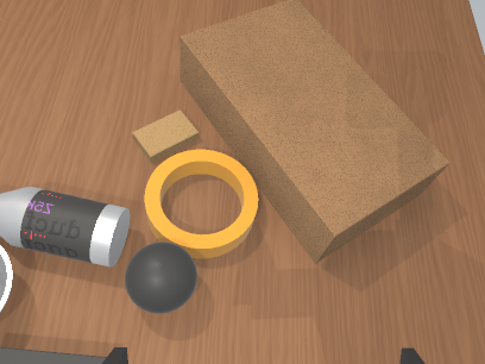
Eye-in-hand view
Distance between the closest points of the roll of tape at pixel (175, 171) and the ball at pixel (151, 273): 0.005m
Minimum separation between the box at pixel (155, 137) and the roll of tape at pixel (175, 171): 0.017m
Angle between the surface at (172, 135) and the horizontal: 0°
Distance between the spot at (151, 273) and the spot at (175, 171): 0.118m
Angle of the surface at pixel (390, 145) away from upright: 90°
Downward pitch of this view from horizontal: 59°
